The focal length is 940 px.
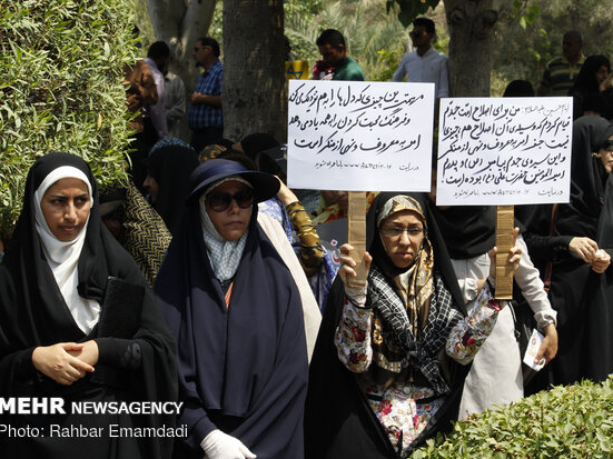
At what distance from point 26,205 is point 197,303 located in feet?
2.51

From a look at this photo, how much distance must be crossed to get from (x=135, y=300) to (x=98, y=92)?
3.60ft

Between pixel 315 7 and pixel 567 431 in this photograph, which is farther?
pixel 315 7

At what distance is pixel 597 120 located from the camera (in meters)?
5.66

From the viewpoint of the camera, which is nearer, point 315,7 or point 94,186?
point 94,186

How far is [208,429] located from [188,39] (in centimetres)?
839

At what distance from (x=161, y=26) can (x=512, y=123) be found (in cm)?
812

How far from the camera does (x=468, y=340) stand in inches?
151

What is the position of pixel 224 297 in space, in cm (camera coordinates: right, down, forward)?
(-33, 28, 384)

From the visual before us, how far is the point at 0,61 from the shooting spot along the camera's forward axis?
3.80m

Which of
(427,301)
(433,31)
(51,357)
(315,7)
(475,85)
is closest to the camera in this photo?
(51,357)

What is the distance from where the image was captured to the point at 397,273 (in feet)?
13.1

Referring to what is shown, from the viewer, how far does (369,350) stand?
149 inches

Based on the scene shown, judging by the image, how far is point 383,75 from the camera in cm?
1327

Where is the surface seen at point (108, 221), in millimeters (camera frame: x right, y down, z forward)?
(-987, -39, 4705)

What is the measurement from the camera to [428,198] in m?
5.06

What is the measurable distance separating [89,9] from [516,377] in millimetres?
2790

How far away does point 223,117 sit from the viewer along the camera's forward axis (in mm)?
8175

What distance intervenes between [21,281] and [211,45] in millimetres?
5931

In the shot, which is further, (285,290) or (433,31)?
(433,31)

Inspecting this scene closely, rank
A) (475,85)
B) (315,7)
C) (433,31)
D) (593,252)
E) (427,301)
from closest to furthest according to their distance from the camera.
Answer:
1. (427,301)
2. (593,252)
3. (475,85)
4. (433,31)
5. (315,7)

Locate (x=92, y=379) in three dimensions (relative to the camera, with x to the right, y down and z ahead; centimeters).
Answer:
(-79, 55, 349)

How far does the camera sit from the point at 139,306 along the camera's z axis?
3577 millimetres
